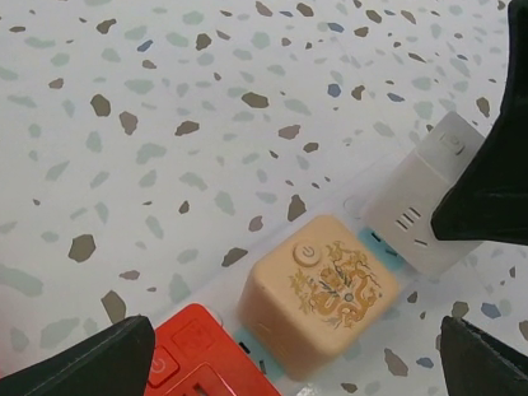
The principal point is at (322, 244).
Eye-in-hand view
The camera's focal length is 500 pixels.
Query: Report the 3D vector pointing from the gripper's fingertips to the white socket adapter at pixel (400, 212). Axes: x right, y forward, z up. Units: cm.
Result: [5.0, 11.8, 4.2]
